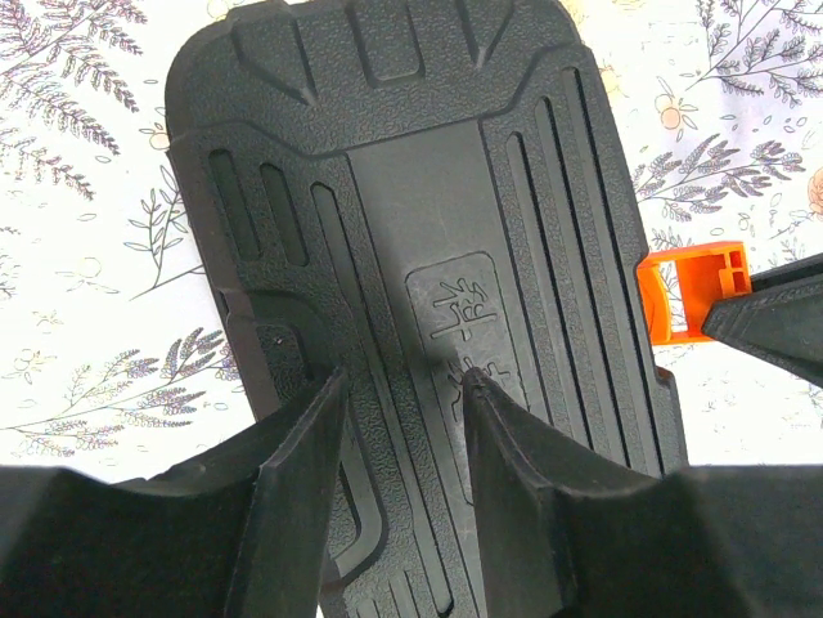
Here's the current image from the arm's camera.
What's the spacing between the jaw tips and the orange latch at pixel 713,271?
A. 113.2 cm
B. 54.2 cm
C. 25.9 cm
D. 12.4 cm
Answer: D. 12.4 cm
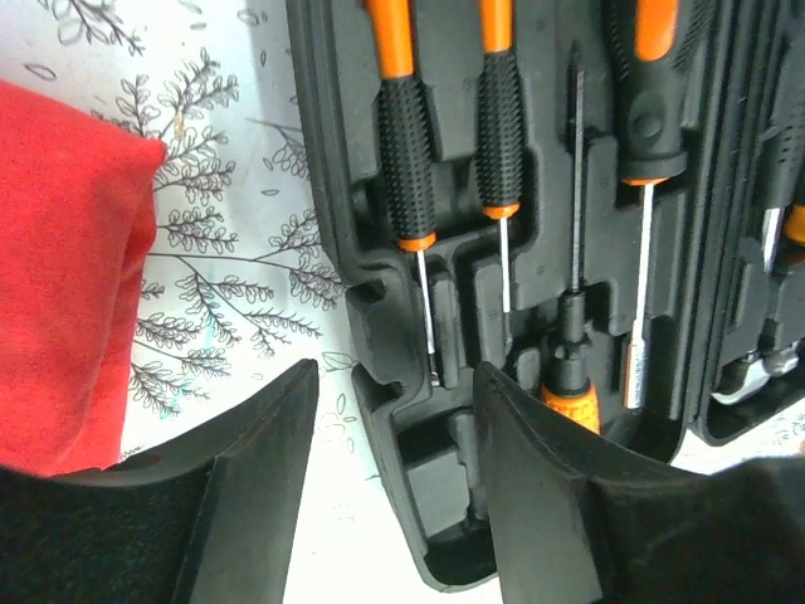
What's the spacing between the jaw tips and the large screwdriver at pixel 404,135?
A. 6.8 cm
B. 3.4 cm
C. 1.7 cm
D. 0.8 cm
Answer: A. 6.8 cm
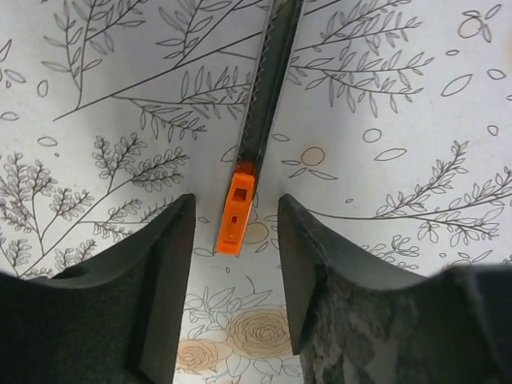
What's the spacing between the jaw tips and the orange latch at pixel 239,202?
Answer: 0.7 cm.
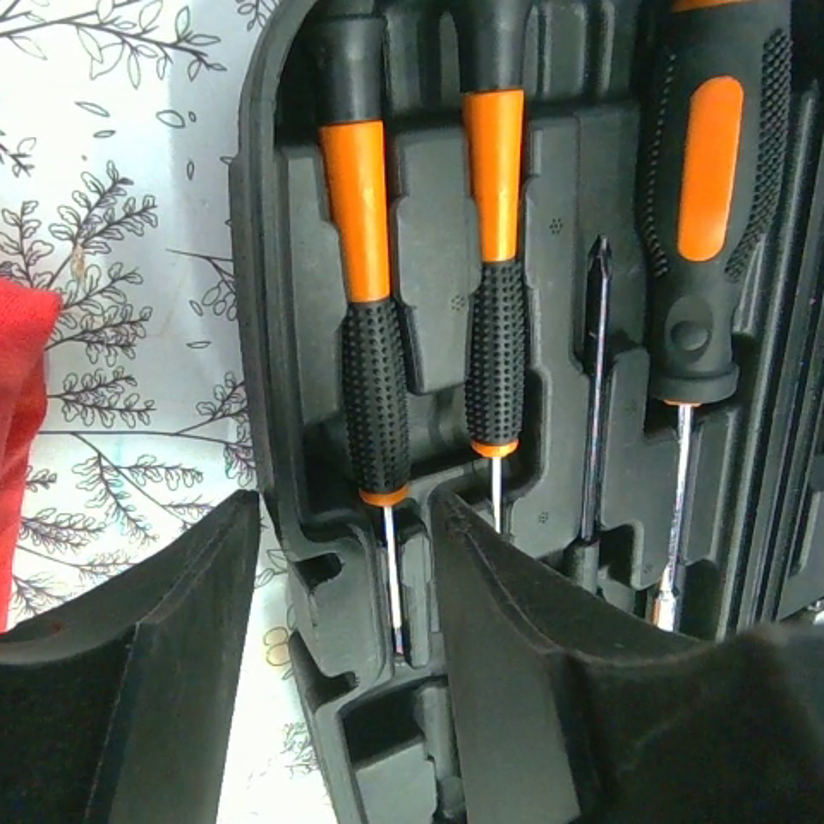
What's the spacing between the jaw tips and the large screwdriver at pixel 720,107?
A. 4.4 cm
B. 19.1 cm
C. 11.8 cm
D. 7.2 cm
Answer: C. 11.8 cm
